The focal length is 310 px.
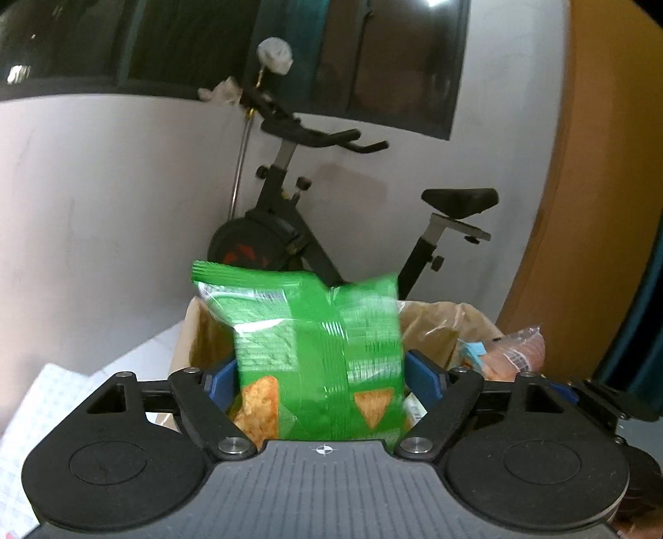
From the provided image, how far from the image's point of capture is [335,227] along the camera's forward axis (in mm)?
1285

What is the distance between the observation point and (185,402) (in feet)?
0.247

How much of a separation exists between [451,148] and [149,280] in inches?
50.05

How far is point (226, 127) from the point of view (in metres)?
1.205

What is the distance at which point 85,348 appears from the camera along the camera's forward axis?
84.9 centimetres

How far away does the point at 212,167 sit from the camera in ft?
4.002

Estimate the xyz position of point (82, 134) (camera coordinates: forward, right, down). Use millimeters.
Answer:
(625, -737, -430)

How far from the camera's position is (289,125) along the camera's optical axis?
873 millimetres

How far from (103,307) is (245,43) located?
1369mm

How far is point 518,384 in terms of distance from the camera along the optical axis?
8.0 centimetres

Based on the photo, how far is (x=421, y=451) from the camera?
0.187 ft

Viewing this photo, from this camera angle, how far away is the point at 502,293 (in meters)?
1.048

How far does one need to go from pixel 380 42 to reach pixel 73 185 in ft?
4.319

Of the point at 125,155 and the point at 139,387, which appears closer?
the point at 139,387

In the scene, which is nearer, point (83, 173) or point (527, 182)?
point (83, 173)

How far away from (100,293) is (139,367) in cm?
34.4

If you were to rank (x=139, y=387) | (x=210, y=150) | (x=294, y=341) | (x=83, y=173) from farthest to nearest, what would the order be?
1. (x=210, y=150)
2. (x=83, y=173)
3. (x=294, y=341)
4. (x=139, y=387)

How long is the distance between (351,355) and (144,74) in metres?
1.280

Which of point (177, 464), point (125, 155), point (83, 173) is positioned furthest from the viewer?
point (125, 155)

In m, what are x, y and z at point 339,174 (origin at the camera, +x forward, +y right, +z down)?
(1.208, 0.044, -0.422)

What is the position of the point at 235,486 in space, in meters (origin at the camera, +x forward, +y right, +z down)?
(0.047, -0.018, 0.039)

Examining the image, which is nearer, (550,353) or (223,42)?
(550,353)

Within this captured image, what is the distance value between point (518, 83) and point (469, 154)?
1.196 ft
